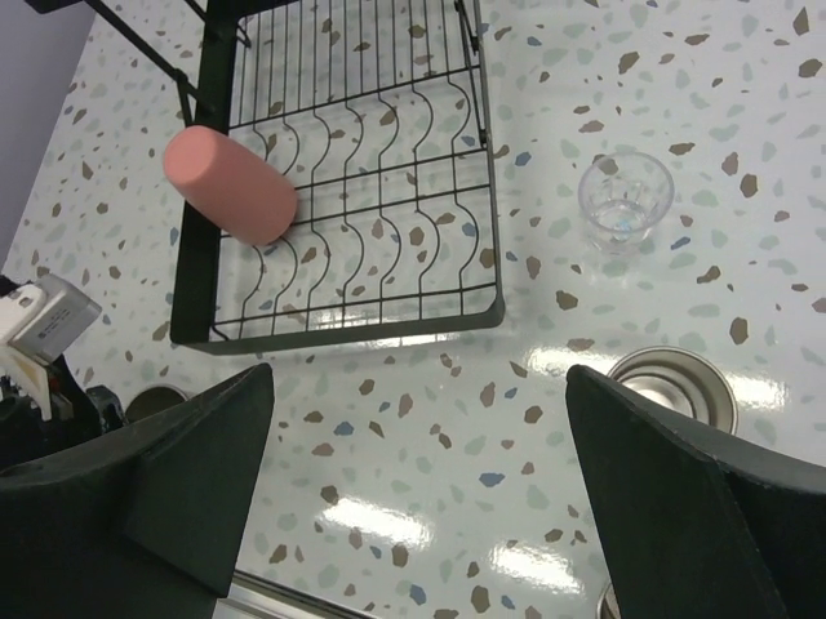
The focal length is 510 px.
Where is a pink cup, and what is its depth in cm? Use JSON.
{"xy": [236, 190], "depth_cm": 42.0}
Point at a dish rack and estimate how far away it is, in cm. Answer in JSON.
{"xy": [359, 96], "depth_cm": 53.0}
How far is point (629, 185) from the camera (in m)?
0.411
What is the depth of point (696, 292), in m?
0.393
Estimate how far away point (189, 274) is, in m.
0.463
